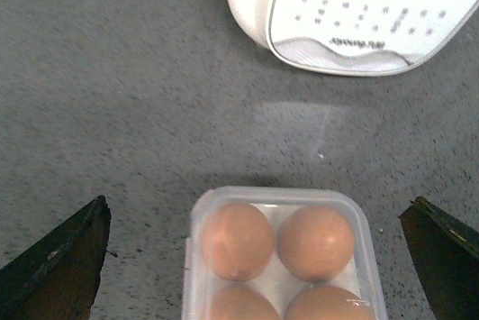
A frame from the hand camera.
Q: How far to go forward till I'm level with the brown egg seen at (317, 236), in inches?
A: approximately 2.5 inches
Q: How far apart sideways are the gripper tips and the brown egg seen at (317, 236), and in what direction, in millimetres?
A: right: 42 millimetres
